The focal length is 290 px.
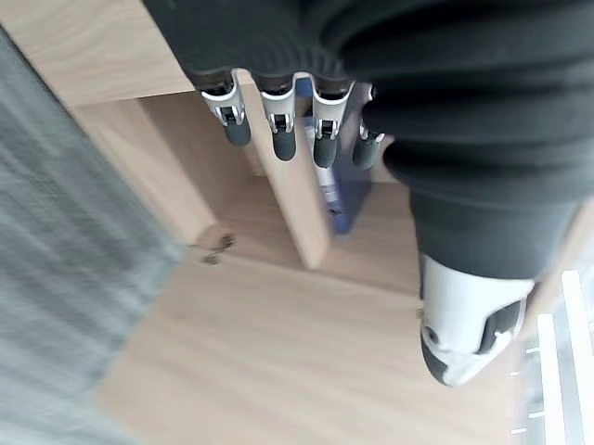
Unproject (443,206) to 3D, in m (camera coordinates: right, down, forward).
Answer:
(0.029, -0.007, 0.061)

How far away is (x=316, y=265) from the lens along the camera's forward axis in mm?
624

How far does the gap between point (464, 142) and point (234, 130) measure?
14.0cm

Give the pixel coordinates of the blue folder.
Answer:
[338,189]

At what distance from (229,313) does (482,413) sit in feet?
1.562

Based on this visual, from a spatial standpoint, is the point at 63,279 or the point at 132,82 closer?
the point at 132,82

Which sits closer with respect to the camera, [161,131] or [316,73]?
[316,73]

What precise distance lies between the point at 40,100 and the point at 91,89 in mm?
154

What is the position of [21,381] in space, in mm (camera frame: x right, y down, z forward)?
(-546, 276, 554)

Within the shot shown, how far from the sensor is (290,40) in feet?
0.210

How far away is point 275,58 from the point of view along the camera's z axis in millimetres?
72

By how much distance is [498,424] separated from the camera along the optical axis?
1.314 feet

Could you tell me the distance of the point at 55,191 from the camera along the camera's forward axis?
55.3 cm

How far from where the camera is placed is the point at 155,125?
63.5 centimetres

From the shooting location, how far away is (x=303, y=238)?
1.829 ft

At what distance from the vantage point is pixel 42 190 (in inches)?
21.11

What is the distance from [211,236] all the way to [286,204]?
14.29 inches
